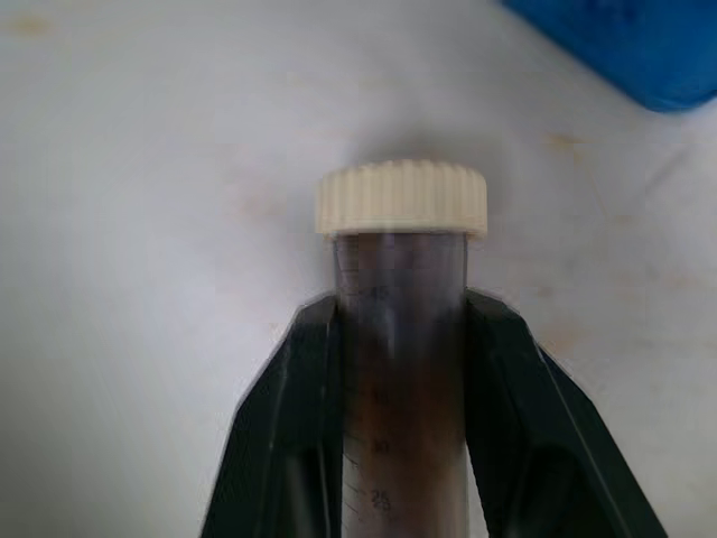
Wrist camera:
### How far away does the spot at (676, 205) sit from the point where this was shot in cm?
12.0 centimetres

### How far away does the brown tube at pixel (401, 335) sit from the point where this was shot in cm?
7.6 centimetres

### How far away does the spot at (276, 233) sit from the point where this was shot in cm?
11.7 centimetres

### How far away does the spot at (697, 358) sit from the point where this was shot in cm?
11.8 centimetres

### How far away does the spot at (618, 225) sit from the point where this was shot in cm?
11.9 centimetres

